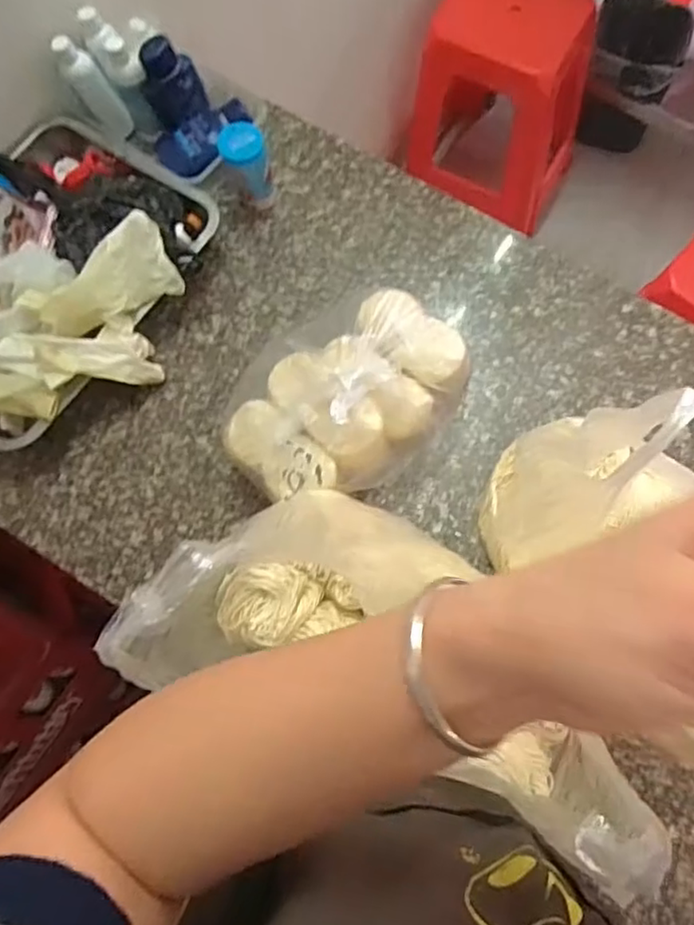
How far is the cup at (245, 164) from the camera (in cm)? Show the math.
Endpoints: (236, 121), (260, 208)
Actual size ~ 10.3 cm
Apparent size = sqrt((260 - 236)**2 + (208 - 121)**2) = 90 px
Focal length ~ 630 px
Distance = focal length * actual size / apparent size = 630 * 10.3 / 90 = 72.1 cm
